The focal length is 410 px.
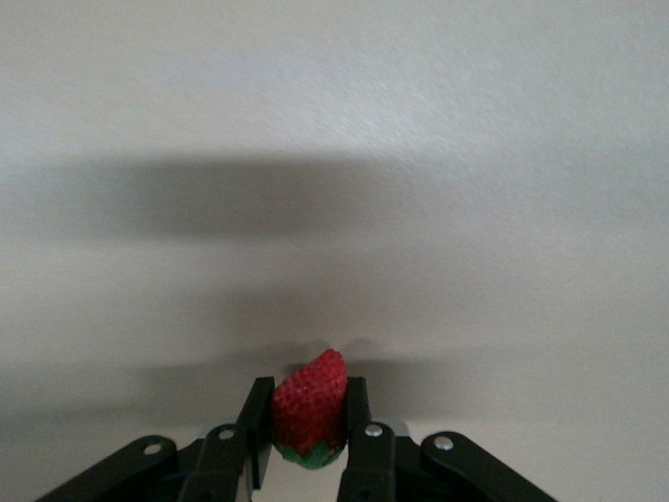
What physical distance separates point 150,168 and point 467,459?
0.456 ft

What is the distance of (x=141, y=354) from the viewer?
0.16 meters

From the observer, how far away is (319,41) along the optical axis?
0.453 feet

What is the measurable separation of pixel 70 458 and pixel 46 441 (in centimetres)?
1.2

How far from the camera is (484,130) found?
0.14 meters

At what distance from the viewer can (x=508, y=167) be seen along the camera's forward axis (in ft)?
0.49

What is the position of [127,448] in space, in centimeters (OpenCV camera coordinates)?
(-5.8, 5.4, 11.0)

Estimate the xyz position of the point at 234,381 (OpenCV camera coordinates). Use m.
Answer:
(-0.042, 0.053, 0.167)

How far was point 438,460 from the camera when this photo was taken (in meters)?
0.10

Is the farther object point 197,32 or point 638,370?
point 638,370

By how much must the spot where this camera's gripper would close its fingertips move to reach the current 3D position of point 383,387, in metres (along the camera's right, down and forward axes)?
(0.030, -0.004, 0.004)

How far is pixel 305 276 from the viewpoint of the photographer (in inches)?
6.18

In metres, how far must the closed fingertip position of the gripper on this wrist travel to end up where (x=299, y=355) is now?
0.02

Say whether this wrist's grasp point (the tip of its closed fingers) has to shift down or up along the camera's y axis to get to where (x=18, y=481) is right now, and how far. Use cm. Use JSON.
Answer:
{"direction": "down", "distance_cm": 4.1}

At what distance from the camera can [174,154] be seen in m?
0.15

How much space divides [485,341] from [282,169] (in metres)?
0.10

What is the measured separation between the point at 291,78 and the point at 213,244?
0.07 m

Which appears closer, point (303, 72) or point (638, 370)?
point (303, 72)

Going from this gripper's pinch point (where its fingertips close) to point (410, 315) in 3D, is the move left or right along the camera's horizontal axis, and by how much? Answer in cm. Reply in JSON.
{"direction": "right", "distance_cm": 4.0}

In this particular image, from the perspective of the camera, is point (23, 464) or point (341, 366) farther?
point (23, 464)

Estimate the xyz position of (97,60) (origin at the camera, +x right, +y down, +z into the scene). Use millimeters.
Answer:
(-83, -67, 139)

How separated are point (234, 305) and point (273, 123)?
71 mm

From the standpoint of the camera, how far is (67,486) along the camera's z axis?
0.10 meters

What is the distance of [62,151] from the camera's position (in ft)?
0.48

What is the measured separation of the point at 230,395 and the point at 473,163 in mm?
134
